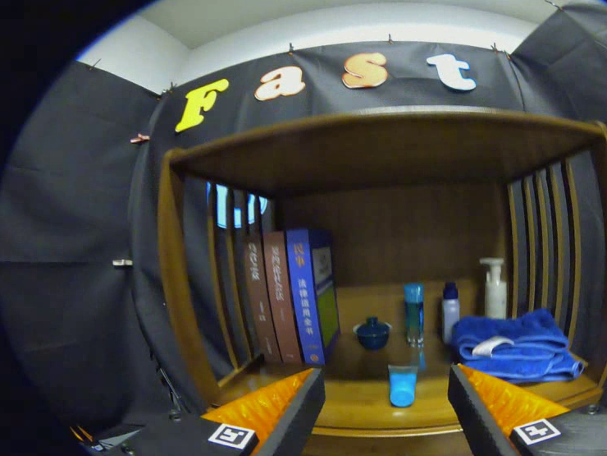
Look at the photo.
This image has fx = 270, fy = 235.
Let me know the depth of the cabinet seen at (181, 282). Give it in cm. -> 30.9
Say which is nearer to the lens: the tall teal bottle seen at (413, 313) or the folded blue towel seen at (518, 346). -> folded blue towel
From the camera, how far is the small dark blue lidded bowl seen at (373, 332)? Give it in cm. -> 43.8
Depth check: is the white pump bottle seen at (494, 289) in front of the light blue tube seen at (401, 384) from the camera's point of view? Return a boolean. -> False
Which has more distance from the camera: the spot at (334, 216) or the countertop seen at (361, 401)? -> spot at (334, 216)
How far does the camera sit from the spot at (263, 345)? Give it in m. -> 0.448
